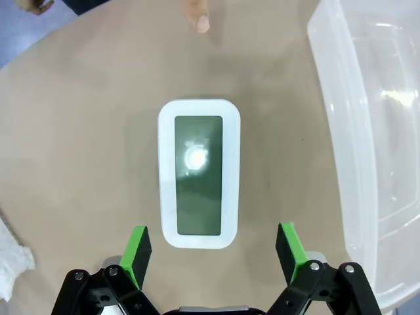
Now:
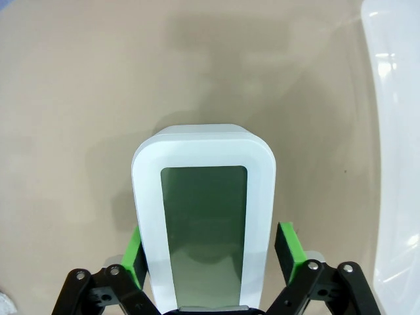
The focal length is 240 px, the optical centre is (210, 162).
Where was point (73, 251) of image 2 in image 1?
[102, 198]
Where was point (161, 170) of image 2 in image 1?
[174, 118]
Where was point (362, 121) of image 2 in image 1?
[313, 104]
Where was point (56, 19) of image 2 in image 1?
[110, 35]
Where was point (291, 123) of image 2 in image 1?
[259, 104]
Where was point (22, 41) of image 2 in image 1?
[83, 46]
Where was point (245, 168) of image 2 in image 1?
[221, 117]
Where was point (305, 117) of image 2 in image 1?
[268, 100]
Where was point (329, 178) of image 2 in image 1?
[290, 144]
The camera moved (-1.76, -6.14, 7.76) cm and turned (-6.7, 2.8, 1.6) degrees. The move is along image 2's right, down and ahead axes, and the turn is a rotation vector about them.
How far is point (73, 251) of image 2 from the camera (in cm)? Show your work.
Same point in image 1: (102, 198)
Lens distortion: too large to triangulate
Depth by eye: about 17.4 cm
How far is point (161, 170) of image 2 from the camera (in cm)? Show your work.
Same point in image 1: (174, 118)
Lens distortion: small
With the camera's turn undone = (174, 118) rotated by (6.7, -2.8, -1.6) degrees = (159, 89)
Parallax in y = 89 - 170 = -81 px
Pixels from centre = 89 - 162 = -73 px
Depth = (focal length * move down - pixels from centre * move ahead) / parallax = (240 * (-6.14) - (-73) * 7.76) / (-81) = (-1473.6 - (-566.48)) / (-81) = -907.12 / (-81) = 11.2 cm
